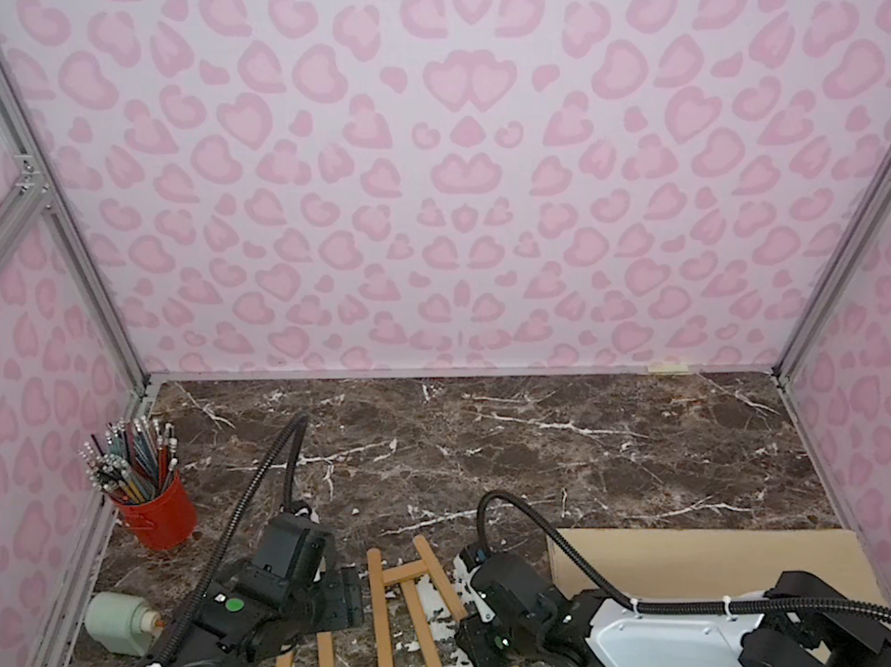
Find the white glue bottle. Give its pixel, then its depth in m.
(113, 620), 0.838 m
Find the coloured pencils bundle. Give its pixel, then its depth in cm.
(134, 460), 97.3 cm
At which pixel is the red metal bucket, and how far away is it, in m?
(163, 523), 0.961 m
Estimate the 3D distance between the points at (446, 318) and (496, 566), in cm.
56.0
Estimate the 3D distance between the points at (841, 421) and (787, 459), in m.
0.12
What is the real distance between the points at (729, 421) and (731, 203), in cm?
36.1
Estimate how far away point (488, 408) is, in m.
1.19
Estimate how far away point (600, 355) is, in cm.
125.4
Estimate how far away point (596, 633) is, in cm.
63.6
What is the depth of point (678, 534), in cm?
101.7
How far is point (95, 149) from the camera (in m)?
0.95
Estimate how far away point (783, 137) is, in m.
0.95
